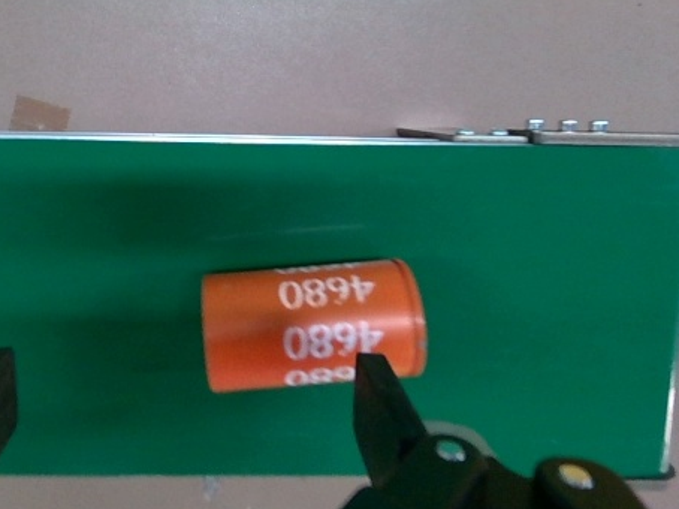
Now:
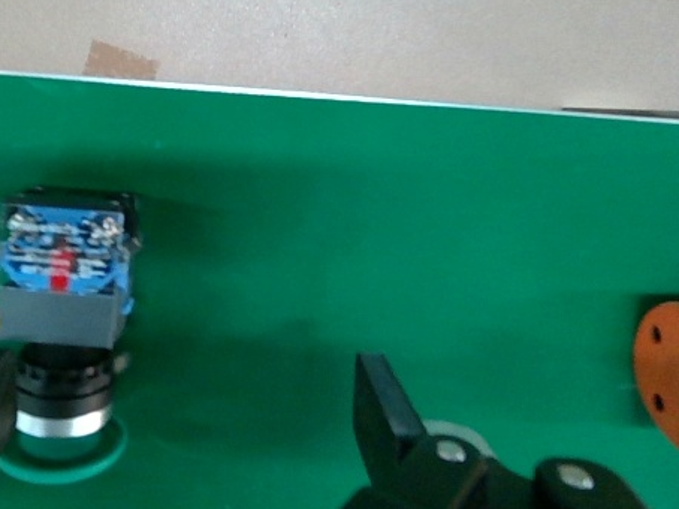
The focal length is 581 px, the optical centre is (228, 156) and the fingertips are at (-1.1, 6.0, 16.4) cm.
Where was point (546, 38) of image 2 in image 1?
[378, 74]
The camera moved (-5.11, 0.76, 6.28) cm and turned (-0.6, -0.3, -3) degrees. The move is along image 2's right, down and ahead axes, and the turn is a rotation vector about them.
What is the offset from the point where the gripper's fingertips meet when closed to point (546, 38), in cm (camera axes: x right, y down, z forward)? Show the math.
Match in image 1: (378, 74)
Lens distortion: small
Without the rotation = (378, 74) rotated by (0.6, 0.3, 3) degrees = (386, 76)
Disparity in x = 386 - 546 = -160 px
Pixels from centre = 386 - 228 = 158 px
Depth = (focal length * move right - pixels from centre * move ahead) / disparity = (581 * (-5.11) - 158 * 6.28) / (-160) = (-2968.91 - 992.24) / (-160) = -3961.15 / (-160) = 24.8 cm
Right of the camera = (x - centre x) * depth / focal length = (546 - 228) * 24.8 / 581 = 13.6 cm
Down from the camera = (y - centre y) * depth / focal length = (38 - 156) * 24.8 / 581 = -5.0 cm
Offset = (right, down, depth) - fingertips = (13.6, -5.0, 24.8) - (-1.1, 6.0, 16.4) = (14.7, -11.0, 8.4) cm
Between the fingers? no
